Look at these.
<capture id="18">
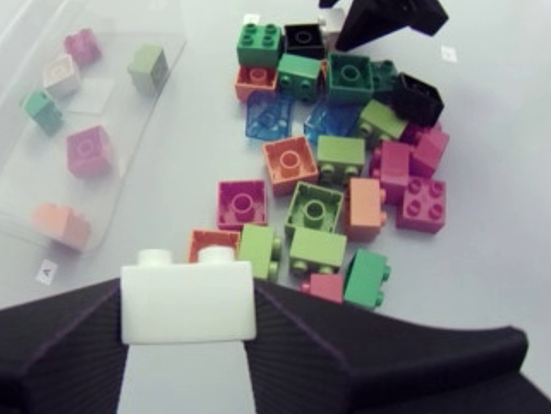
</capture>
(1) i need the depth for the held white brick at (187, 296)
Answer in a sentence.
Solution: That's 9.1 centimetres.
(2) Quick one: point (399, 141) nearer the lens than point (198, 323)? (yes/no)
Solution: no
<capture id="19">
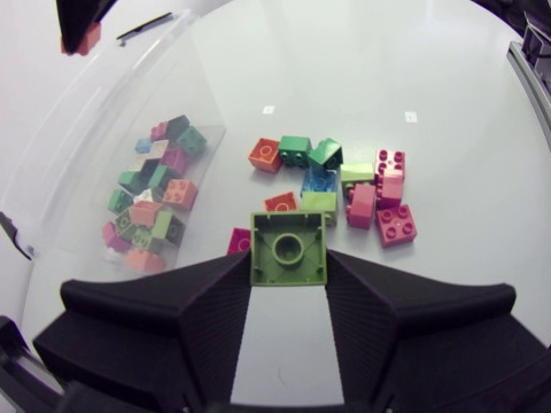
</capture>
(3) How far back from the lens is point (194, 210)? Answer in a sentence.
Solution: That's 30.7 centimetres.
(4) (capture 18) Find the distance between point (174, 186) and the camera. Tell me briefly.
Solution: Estimated at 28.1 centimetres.
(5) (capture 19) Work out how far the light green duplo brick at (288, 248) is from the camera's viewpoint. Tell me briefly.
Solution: Maybe 10.5 centimetres.
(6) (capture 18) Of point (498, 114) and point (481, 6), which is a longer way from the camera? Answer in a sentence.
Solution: Point (481, 6) is further.
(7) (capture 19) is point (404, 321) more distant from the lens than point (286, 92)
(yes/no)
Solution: no
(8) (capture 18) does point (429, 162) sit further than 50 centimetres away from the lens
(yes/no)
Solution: no
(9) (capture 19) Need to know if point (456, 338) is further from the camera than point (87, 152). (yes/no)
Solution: no
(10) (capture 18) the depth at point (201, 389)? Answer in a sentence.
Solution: The depth is 22.5 centimetres.
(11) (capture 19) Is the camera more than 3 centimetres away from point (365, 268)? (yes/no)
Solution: yes
